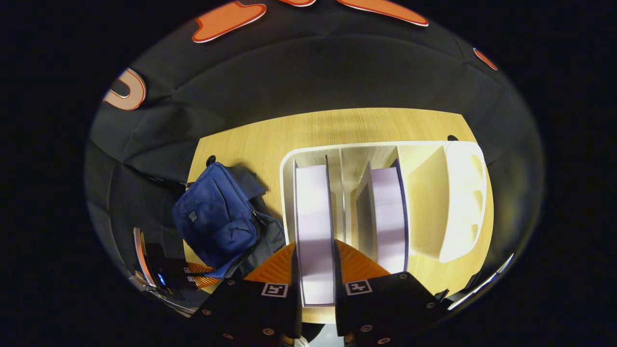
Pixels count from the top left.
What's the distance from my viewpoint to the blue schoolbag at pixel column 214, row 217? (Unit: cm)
31.3
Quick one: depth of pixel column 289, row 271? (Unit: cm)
9.0
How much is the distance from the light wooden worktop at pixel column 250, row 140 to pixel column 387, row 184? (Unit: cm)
47.7
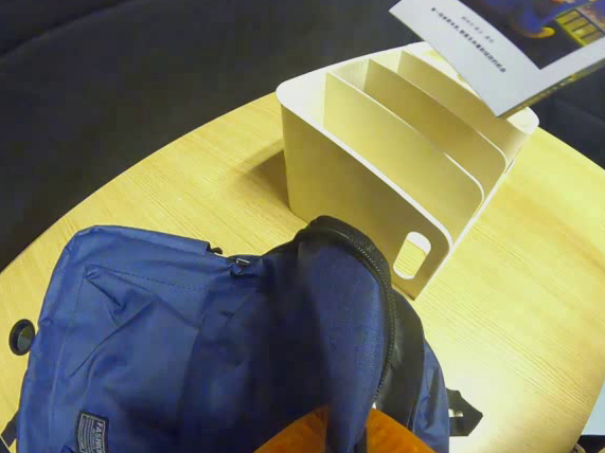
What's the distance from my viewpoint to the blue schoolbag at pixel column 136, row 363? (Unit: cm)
25.1
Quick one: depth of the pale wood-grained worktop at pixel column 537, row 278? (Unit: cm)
38.3
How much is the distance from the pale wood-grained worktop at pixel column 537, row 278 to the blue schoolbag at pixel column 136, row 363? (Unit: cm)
49.8
